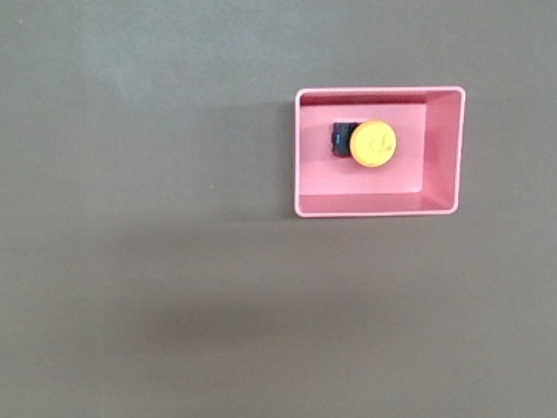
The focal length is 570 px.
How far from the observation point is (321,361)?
601 mm

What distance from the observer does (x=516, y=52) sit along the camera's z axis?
0.572 metres

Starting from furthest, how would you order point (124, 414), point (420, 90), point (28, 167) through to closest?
point (124, 414), point (28, 167), point (420, 90)

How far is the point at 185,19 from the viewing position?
534 millimetres

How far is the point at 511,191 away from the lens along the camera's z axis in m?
0.594

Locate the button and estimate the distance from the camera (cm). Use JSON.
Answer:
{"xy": [371, 144], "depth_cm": 48.8}

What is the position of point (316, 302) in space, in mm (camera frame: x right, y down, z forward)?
(39, 96, 590)

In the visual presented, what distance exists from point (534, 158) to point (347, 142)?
0.201 m

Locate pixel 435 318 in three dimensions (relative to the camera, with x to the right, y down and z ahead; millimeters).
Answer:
(163, 115, 606)

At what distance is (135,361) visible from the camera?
0.580 metres

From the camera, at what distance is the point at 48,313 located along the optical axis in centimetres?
56.3

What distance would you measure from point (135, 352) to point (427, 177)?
1.127ft

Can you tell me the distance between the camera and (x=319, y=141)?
564 millimetres

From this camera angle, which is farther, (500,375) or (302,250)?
(500,375)

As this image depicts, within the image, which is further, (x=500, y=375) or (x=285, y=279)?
(x=500, y=375)

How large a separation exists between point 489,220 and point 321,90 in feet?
0.770

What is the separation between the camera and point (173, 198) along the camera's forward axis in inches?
22.01

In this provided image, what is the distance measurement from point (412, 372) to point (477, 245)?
0.150 m
